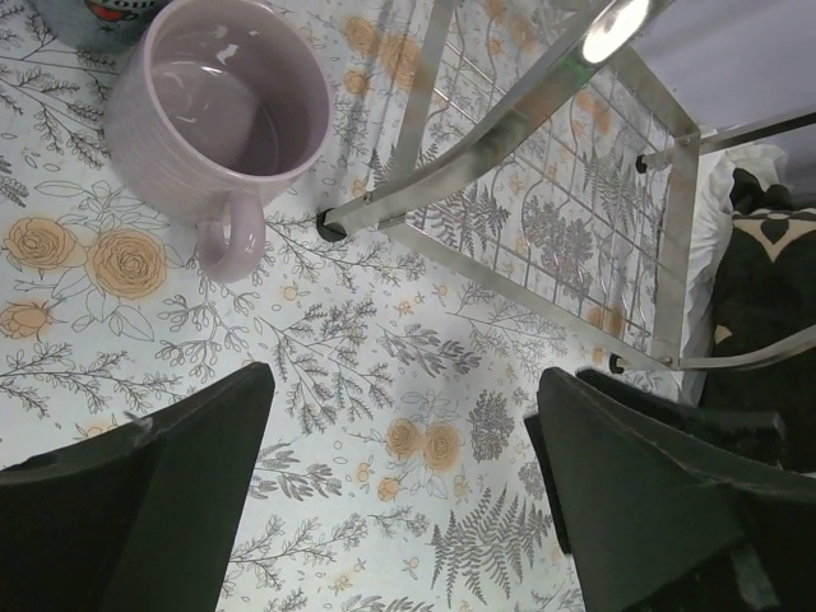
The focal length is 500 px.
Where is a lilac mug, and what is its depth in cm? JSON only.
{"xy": [219, 109], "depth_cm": 30.1}
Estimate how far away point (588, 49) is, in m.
0.194
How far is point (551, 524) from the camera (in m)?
0.483
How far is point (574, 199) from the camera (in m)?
0.534
